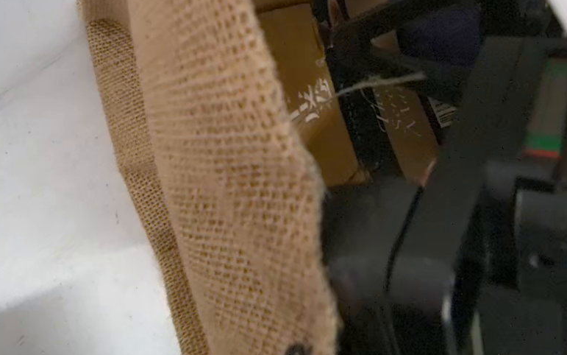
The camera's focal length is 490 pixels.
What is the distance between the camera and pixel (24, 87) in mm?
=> 263 mm.
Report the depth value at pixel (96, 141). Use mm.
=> 273 mm.
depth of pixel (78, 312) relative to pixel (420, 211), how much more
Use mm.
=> 179 mm.
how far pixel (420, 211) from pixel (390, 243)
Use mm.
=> 7 mm.
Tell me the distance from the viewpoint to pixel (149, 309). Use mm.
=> 274 mm.
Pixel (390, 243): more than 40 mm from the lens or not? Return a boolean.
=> True
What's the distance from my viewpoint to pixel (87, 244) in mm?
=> 267 mm.
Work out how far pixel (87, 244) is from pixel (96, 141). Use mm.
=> 50 mm.
